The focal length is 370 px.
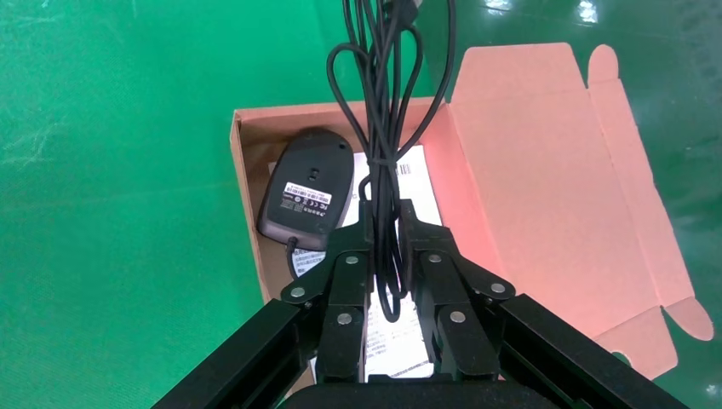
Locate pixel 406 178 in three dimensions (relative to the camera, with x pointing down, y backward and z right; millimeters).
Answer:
(-27, -331, 38)

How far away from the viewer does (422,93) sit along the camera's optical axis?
36.7cm

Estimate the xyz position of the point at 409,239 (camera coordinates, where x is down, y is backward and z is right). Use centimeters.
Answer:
(1.0, -12.5, 1.5)

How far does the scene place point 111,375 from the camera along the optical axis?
0.725ft

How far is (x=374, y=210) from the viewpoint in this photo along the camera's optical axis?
14.4 cm

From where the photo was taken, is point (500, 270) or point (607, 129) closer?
point (500, 270)

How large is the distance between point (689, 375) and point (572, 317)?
0.943ft

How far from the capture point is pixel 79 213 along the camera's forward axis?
231mm

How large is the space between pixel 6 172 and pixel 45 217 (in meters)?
0.03

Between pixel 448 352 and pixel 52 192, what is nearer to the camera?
pixel 448 352

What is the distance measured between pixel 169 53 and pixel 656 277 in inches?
18.41

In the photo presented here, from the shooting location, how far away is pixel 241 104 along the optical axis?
292 millimetres

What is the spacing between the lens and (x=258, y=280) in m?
0.27

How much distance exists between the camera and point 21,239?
0.22 m

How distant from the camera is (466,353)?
0.08 meters

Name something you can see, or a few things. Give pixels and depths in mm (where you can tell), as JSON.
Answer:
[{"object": "mouse", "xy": [307, 189], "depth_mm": 266}, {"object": "box", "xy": [244, 175]}]

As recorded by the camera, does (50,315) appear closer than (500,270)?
Yes

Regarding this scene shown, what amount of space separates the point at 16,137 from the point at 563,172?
40.8 centimetres
